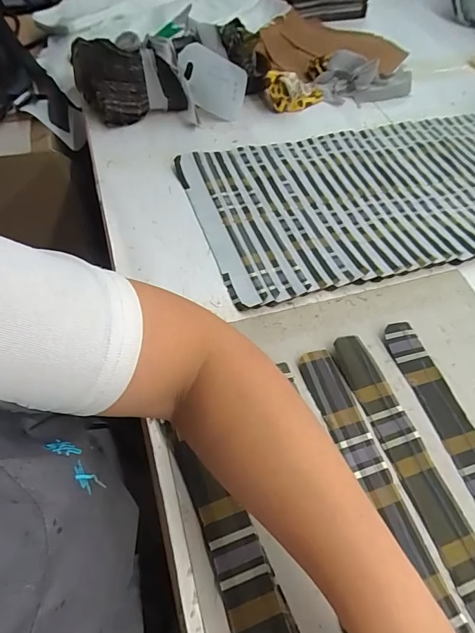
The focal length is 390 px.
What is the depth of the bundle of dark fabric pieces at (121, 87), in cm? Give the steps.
Endpoints: (75, 83), (180, 83)
Physical size ≈ 15.7 cm
Apparent size = 180 − 75 = 105 px
Depth = focal length × physical size / apparent size = 390 × 15.7 / 105 = 58.3 cm
